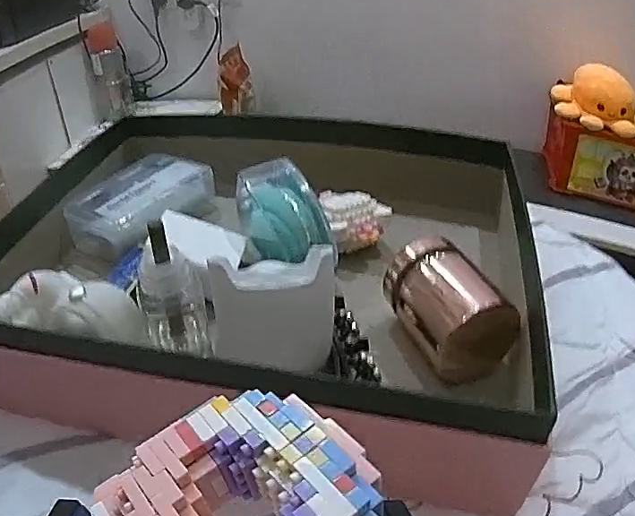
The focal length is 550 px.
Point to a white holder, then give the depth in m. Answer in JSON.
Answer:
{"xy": [272, 315], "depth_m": 0.228}

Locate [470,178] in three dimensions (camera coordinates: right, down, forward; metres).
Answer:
(0.102, -0.055, 0.359)

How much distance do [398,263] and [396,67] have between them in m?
1.11

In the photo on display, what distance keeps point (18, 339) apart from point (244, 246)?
0.441 ft

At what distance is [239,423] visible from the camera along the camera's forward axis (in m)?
0.11

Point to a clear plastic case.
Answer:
[139,202]

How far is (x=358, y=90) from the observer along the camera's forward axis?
1.31 meters

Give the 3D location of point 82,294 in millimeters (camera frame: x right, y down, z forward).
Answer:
(-99, 13, 219)

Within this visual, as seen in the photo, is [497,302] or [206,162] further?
[206,162]

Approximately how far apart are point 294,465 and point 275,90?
1347 millimetres

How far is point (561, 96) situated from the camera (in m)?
1.06

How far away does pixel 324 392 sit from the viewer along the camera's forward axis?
0.18 m

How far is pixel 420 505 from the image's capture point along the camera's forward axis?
195 mm

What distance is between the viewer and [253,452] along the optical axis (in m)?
0.10

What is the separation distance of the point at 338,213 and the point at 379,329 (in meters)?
0.07

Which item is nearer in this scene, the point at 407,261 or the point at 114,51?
the point at 407,261

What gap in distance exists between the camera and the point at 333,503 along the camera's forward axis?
93mm

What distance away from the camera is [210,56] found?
4.364 feet

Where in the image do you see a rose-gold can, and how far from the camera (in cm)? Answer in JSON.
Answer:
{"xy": [451, 311], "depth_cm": 22.9}

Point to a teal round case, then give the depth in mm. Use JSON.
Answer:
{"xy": [278, 211], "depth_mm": 289}

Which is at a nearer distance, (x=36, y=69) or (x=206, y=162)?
(x=206, y=162)
